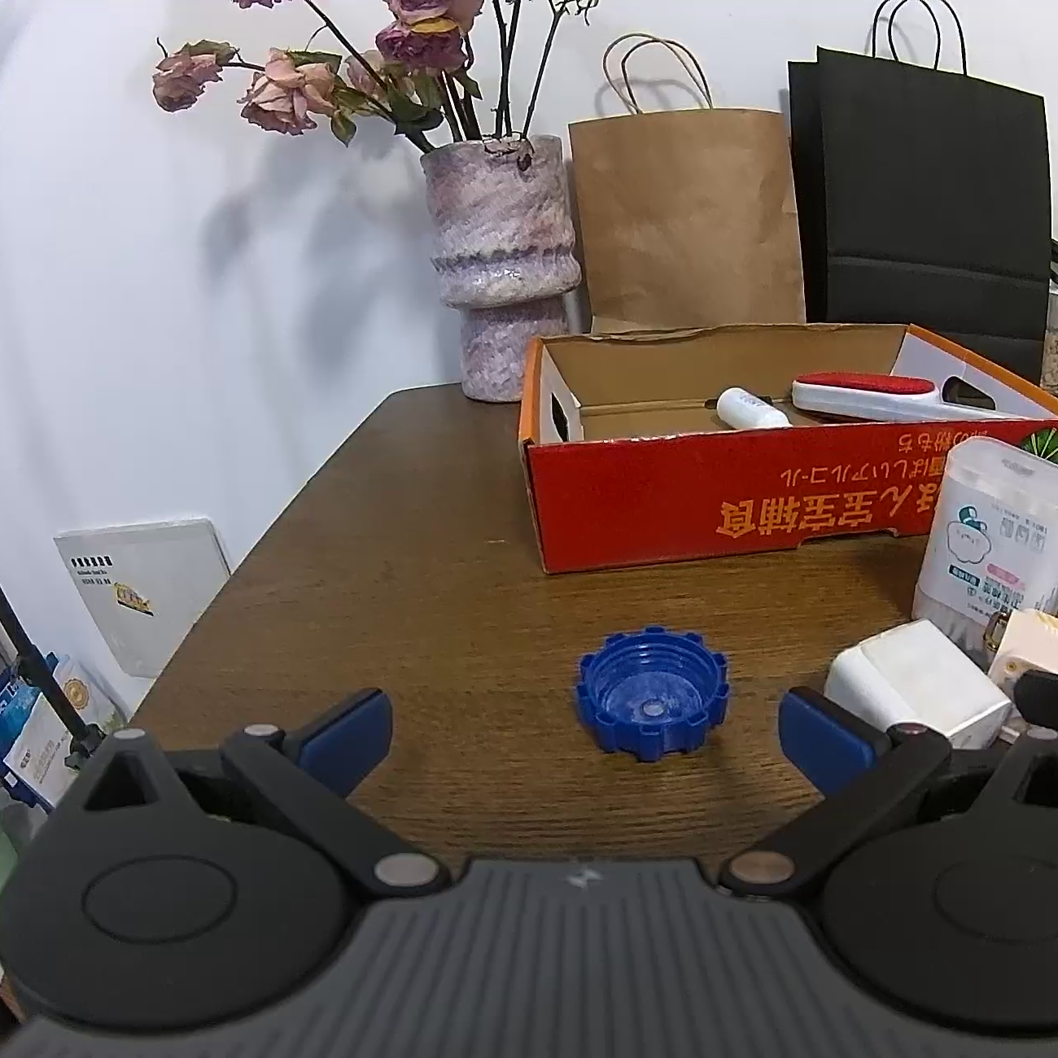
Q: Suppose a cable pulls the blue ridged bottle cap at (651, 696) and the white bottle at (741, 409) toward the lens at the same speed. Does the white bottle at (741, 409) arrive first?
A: No.
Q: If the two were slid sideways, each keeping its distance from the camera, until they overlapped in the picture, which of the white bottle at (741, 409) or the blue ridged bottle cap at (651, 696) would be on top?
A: The blue ridged bottle cap.
